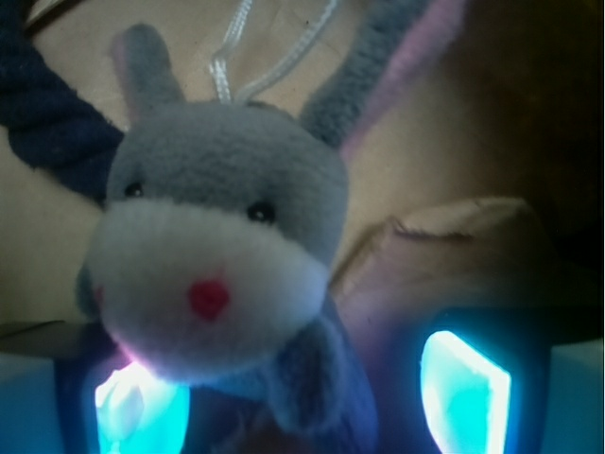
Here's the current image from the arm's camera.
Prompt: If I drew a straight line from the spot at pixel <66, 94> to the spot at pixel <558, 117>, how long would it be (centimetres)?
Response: 11.8

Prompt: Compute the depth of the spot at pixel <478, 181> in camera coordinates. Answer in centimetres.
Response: 8.3

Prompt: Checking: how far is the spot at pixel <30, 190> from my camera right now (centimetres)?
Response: 7.1

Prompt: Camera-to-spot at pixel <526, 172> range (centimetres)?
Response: 8.1

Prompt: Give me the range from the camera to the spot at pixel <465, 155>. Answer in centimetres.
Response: 8.3

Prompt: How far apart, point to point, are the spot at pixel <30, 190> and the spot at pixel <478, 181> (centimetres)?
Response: 11.6

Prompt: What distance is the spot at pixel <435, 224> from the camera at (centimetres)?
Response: 7.6

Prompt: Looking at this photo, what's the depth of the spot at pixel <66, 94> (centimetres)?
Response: 6.3

